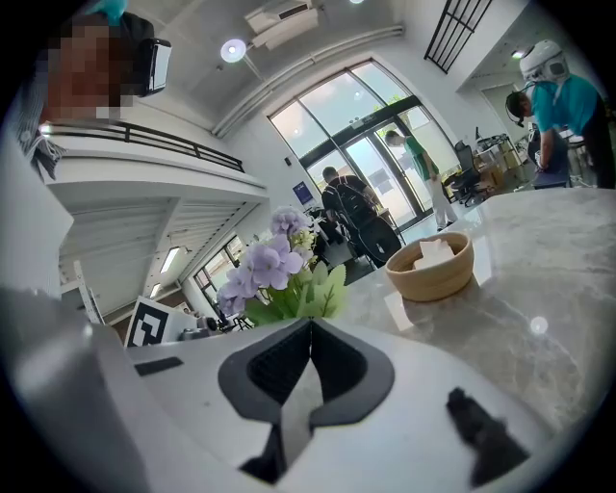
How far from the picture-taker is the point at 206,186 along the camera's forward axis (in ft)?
5.837

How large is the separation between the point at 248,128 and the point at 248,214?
8.035ft

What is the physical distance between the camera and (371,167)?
311.7 centimetres

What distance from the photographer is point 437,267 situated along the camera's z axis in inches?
9.52

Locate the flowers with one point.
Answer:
(264, 270)

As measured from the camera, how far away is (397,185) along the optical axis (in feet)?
10.031

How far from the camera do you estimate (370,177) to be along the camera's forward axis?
10.402 feet

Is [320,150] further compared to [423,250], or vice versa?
[320,150]

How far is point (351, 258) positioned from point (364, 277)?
260.9 cm

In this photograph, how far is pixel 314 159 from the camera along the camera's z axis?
130.42 inches

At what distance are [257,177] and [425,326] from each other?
13.259 feet

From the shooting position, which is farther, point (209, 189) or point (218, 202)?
point (218, 202)

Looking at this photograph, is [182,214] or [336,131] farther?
[336,131]

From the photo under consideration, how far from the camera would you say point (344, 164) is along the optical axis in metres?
3.212

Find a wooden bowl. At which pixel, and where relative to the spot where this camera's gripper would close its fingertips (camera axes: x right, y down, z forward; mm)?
(431, 270), offset (256, -3, 144)

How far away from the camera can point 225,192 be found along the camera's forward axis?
2.190 metres

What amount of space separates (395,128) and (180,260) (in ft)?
23.911

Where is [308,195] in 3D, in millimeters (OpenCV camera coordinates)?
(-72, -1141, 3234)

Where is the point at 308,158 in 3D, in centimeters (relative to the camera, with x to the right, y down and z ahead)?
(-8.0, -218.9, 333.0)
